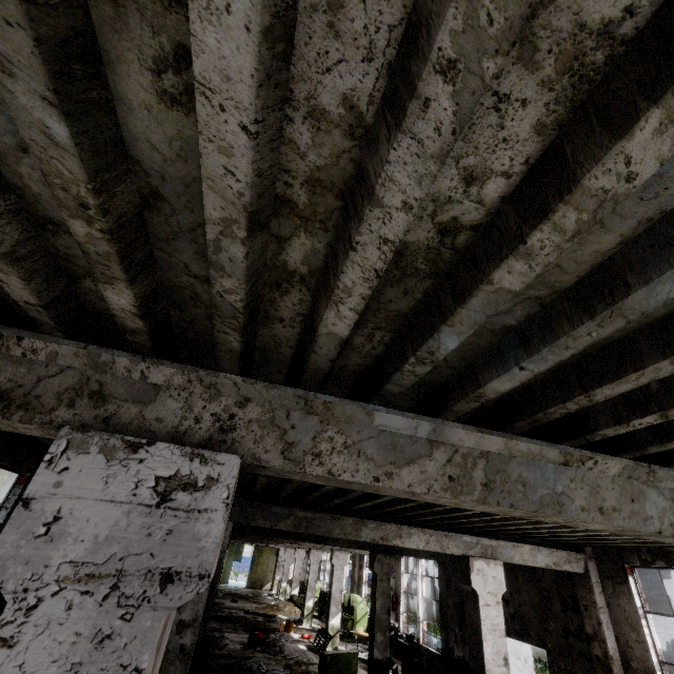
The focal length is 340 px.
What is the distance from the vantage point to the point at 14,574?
1281 millimetres

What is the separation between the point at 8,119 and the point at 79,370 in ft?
3.62

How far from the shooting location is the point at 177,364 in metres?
1.79

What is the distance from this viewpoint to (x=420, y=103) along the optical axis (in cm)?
82

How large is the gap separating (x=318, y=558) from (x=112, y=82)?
2605 cm

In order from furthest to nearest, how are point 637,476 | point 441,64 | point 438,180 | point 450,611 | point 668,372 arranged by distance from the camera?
point 450,611
point 637,476
point 668,372
point 438,180
point 441,64

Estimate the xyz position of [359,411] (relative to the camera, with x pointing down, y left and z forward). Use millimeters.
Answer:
(429, -131, 1948)

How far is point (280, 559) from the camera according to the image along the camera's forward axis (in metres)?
36.7

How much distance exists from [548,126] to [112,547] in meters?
2.18

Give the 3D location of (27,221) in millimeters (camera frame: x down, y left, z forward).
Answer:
(-513, 1374, 1498)

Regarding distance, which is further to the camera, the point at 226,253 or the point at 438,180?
the point at 226,253

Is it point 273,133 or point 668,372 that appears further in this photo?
point 668,372

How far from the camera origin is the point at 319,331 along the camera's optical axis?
66.7 inches

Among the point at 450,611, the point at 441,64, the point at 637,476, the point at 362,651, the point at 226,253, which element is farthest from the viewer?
the point at 362,651

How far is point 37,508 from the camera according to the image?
4.58ft

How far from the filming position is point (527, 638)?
9.40 metres

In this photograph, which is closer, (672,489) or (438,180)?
(438,180)

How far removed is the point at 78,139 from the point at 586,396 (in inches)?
102

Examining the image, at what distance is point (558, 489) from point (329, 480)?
1486 millimetres

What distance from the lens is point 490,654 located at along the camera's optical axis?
6629mm

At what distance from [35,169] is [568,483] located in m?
3.22

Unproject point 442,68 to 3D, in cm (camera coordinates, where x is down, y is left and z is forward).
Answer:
(-60, -24, 76)

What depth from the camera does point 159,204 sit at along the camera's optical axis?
1.36 metres
